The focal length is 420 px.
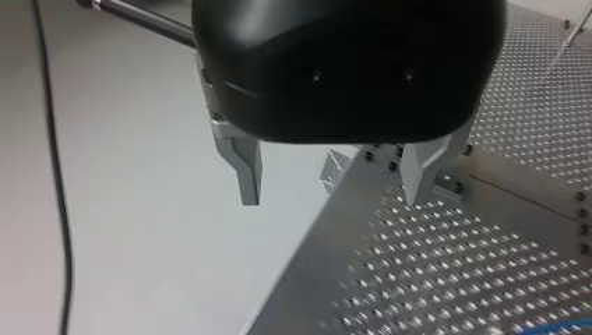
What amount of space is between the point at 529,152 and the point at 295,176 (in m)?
0.314

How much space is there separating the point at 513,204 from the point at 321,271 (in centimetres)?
24.7

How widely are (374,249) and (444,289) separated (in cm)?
6.8

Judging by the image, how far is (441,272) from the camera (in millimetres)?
382

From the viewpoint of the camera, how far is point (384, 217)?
41.9 cm

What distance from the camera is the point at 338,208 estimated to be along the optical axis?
16.36 inches

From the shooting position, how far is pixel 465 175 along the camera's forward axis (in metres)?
0.489

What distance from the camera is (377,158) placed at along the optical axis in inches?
19.04

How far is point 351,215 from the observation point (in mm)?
413

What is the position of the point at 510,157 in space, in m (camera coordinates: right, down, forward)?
(0.263, -0.030, 0.534)

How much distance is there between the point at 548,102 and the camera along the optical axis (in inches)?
26.05

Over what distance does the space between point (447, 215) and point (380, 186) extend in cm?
7.4

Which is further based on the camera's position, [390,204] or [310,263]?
[390,204]

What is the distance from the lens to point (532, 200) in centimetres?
48.1

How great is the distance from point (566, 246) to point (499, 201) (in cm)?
7.7

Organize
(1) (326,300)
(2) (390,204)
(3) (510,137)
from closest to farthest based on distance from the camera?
(1) (326,300), (2) (390,204), (3) (510,137)

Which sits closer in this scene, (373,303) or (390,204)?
(373,303)

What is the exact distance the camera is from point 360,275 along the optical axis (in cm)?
36.4

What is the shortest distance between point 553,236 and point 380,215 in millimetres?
188

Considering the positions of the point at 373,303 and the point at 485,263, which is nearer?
the point at 373,303

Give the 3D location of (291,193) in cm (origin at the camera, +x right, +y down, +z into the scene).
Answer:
(-1.0, 1.3, 44.7)

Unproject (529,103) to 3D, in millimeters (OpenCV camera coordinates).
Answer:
(348, -117, 648)

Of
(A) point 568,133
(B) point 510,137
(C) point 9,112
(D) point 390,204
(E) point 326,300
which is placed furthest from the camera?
(A) point 568,133
